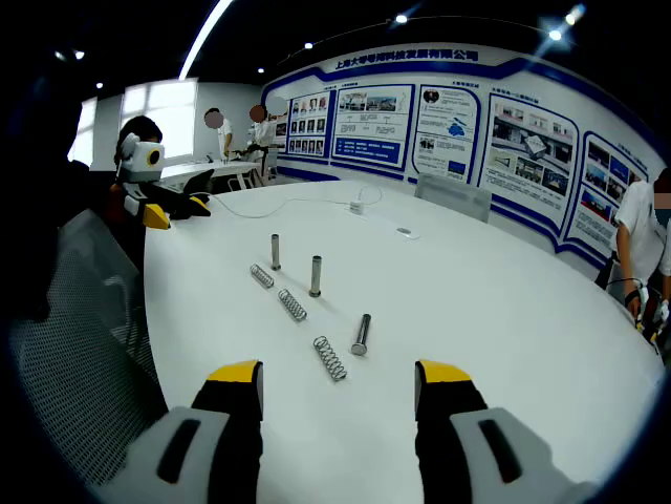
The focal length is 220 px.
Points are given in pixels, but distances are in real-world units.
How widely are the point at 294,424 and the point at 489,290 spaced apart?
40.3cm

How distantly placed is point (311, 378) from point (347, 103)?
3119mm

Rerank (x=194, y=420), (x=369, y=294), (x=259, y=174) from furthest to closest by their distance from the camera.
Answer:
(x=259, y=174) → (x=369, y=294) → (x=194, y=420)

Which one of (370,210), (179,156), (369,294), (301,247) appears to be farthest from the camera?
(179,156)

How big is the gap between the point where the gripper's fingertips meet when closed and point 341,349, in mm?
109

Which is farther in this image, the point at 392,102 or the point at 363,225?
the point at 392,102

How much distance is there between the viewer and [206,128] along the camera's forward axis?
3.21m

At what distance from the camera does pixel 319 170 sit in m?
3.18

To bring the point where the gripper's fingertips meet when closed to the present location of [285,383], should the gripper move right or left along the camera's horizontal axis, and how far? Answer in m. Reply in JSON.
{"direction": "left", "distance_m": 0.055}

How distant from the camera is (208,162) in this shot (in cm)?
255.3

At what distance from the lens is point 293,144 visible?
342.3 cm

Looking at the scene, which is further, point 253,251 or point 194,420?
point 253,251

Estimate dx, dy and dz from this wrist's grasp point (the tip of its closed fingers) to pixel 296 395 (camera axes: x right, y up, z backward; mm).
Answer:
(-43, -62, -45)

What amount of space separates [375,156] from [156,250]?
2.55m

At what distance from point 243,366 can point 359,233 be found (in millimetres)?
460

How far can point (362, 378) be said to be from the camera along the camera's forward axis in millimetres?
195

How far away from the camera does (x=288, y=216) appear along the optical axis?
23.09 inches

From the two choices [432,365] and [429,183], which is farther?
[429,183]

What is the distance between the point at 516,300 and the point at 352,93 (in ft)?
9.81

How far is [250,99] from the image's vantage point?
3538 mm

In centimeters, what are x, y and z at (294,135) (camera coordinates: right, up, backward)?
(-78.0, 211.4, -333.5)

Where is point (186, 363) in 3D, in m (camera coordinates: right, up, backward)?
(-0.160, -0.109, -0.171)

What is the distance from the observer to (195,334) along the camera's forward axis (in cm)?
20.8

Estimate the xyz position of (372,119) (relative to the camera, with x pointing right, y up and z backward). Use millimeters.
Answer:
(402, 1687, -2271)

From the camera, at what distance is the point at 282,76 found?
306.5 centimetres

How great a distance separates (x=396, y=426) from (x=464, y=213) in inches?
44.52

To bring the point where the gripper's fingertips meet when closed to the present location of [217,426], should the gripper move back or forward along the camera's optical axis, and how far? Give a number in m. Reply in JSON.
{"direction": "back", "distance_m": 0.077}
